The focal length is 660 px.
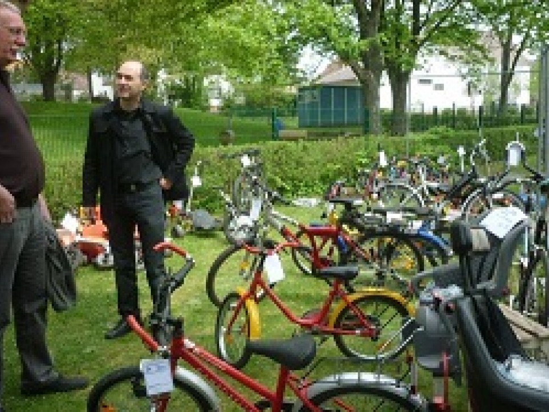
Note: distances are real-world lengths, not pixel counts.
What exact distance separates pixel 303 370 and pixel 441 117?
1069 centimetres

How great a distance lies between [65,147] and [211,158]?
6.64 feet

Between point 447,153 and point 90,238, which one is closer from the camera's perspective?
point 90,238

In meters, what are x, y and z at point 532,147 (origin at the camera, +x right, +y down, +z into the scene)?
(5.27, -1.20, 13.45)

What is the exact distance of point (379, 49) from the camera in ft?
52.5

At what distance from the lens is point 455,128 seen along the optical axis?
13.4 meters

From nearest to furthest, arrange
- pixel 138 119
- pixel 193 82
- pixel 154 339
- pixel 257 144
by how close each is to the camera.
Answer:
pixel 154 339 < pixel 138 119 < pixel 257 144 < pixel 193 82

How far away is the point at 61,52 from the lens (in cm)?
3353

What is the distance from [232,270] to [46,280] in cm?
172

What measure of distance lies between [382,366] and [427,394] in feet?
3.08

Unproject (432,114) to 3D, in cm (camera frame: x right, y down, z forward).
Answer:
(327, -190, 1364)

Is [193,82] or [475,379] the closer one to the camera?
[475,379]

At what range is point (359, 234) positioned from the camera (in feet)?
17.7

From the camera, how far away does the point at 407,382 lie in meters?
2.67

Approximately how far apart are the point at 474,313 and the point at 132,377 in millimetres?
1443

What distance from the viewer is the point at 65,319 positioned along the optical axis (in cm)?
516

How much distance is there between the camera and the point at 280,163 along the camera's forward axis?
1095 cm

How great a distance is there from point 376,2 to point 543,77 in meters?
10.4

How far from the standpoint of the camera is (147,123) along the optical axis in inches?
170

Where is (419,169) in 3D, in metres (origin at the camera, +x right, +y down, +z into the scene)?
(2.08, -0.53, 9.49)

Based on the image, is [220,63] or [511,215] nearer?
[511,215]

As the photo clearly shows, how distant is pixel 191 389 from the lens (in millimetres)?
2734

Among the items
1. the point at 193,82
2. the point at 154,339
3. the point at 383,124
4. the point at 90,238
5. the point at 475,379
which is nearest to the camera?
the point at 475,379
